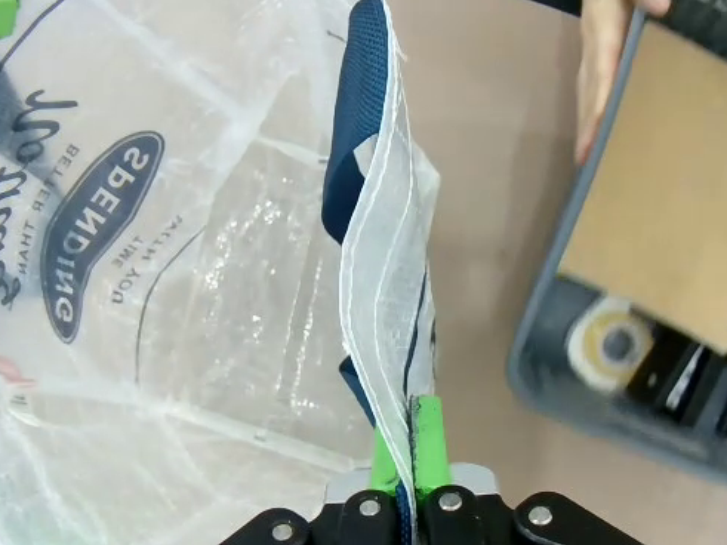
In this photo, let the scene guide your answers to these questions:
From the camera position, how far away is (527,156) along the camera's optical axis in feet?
1.317

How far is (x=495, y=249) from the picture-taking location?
15.58 inches

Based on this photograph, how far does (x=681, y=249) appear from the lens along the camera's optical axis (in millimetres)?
273

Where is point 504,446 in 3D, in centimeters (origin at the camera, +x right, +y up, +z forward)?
(10.2, -12.7, 37.0)

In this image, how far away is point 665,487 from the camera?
0.338m

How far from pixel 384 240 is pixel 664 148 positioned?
25.0cm

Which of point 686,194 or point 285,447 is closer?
point 686,194

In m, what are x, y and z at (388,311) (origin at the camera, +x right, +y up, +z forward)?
(0.006, -0.009, 0.118)

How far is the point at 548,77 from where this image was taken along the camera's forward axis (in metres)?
0.406

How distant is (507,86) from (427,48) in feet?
0.246

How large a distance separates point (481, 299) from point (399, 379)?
0.931 ft

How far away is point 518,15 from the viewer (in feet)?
1.368

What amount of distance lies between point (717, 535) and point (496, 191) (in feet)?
1.081

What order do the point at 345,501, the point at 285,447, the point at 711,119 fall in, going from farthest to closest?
the point at 285,447
the point at 711,119
the point at 345,501

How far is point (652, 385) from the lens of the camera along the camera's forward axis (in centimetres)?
31.9

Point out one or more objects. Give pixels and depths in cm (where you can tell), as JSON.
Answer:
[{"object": "yellow-ringed roll", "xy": [609, 344], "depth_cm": 34.6}, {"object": "bag", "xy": [144, 313]}]

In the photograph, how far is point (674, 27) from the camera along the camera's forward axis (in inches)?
11.54

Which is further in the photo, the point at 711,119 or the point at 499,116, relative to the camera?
the point at 499,116
